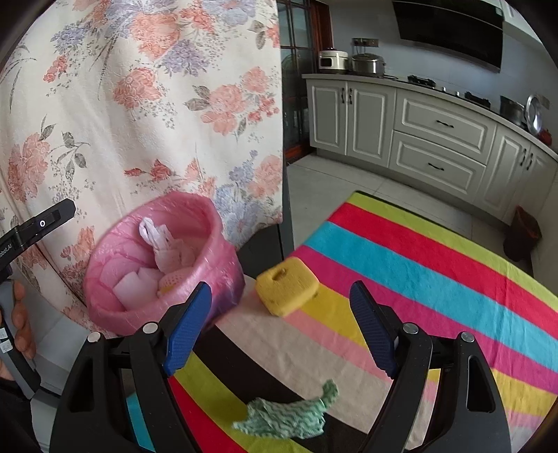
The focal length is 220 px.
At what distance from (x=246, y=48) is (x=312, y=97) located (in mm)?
1445

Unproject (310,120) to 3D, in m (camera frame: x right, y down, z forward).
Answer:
(0.269, -0.976, 1.715)

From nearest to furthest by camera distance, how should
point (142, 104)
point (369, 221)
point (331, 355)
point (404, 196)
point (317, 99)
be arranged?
point (331, 355) → point (142, 104) → point (369, 221) → point (404, 196) → point (317, 99)

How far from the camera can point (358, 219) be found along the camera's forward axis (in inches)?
14.05

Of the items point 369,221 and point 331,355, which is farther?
point 369,221

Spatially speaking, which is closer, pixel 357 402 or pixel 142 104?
pixel 357 402

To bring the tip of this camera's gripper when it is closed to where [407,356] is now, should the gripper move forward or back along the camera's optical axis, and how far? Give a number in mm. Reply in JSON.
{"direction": "back", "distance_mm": 73}

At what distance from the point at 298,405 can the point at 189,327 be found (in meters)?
0.141

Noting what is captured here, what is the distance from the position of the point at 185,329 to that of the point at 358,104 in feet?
5.612

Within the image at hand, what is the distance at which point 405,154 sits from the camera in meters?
1.314

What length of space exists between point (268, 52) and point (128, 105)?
0.339 meters

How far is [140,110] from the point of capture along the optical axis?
0.246 metres

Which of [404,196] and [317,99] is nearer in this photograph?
[404,196]

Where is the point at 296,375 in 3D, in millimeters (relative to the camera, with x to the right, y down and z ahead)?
(18, 154, 191)

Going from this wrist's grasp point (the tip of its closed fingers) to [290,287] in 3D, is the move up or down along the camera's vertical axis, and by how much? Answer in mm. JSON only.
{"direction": "down", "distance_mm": 29}

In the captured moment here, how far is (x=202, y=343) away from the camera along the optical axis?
22.6 centimetres

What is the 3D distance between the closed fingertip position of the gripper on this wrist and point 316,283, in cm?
12.4

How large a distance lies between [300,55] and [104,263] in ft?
7.133

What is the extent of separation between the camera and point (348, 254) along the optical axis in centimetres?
30.5

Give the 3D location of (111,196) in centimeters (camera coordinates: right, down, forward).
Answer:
(-30.4, -6.1, 29.6)

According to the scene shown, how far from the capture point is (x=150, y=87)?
0.774 feet

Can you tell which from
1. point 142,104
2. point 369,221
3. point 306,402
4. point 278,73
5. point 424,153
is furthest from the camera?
point 424,153

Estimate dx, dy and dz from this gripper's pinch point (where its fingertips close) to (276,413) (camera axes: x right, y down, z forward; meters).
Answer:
(-0.004, 0.128, 0.011)

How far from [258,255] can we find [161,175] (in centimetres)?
44.9

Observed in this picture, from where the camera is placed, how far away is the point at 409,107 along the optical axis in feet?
3.538

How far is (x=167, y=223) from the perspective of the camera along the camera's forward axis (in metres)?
0.371

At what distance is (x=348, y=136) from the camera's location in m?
1.572
